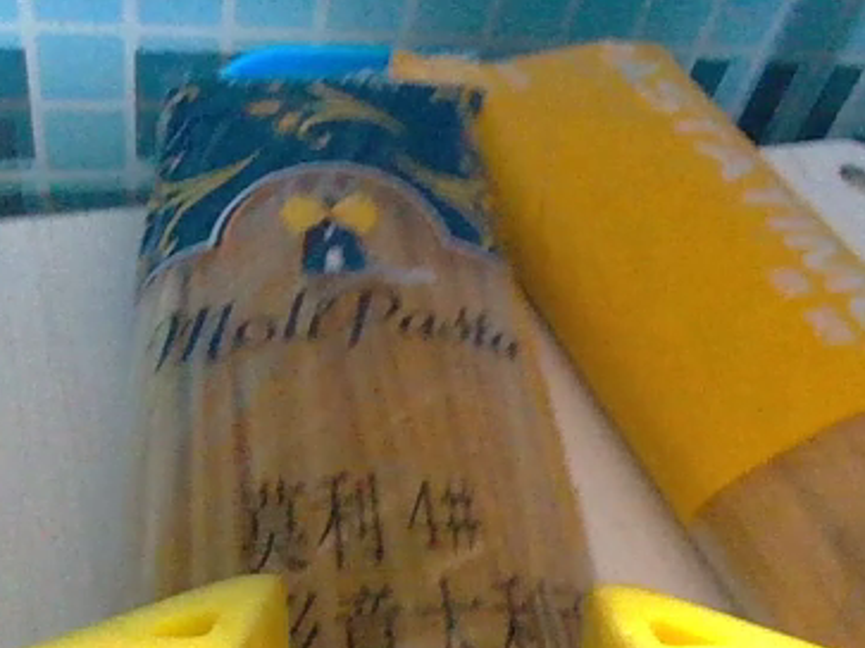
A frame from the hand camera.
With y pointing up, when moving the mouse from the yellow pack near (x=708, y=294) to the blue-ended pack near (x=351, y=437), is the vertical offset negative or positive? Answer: Negative.
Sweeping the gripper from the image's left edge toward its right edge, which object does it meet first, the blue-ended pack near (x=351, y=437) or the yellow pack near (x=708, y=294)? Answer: The blue-ended pack.
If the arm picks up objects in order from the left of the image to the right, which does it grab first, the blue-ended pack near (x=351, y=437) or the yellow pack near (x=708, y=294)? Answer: The blue-ended pack.
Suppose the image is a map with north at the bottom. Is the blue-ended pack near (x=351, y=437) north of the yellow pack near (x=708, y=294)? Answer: Yes.
